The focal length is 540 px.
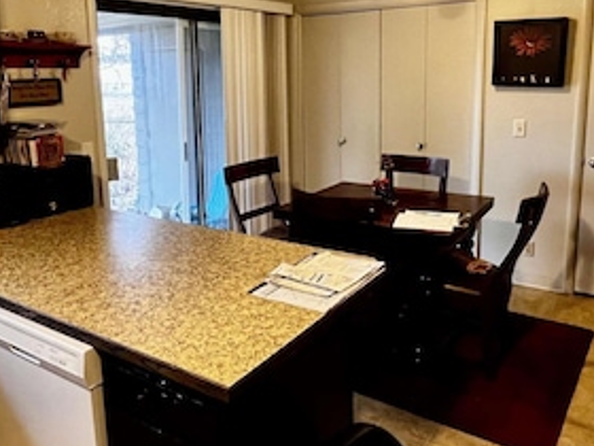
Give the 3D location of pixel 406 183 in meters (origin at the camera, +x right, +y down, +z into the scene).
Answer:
(0.81, -0.33, 4.08)

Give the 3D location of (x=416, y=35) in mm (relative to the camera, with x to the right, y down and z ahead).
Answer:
(858, -1374, 3772)

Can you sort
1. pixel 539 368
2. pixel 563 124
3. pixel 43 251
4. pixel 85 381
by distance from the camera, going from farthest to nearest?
1. pixel 563 124
2. pixel 539 368
3. pixel 43 251
4. pixel 85 381

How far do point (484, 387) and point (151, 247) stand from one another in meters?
1.70

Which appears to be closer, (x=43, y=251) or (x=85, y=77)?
(x=43, y=251)

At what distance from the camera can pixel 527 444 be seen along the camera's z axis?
232cm

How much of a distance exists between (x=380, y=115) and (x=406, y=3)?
84 centimetres

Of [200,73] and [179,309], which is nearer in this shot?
[179,309]

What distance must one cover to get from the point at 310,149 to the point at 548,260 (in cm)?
197

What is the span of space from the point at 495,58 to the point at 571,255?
1.37 metres

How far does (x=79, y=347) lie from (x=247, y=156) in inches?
109

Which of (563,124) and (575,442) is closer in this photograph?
(575,442)

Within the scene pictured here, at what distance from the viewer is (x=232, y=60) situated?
145 inches

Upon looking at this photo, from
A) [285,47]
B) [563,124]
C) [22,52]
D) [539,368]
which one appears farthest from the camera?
[285,47]

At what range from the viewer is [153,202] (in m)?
3.82

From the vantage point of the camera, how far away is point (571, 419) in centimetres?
247

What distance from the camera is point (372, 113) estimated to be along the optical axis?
13.5 ft

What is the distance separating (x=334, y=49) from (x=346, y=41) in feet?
0.42

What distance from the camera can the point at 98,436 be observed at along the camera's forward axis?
4.75 feet

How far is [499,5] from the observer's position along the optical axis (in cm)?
340

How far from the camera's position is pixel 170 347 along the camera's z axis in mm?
1316

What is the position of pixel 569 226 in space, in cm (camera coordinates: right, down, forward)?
(174, -1, 355)

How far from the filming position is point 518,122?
3.54 meters
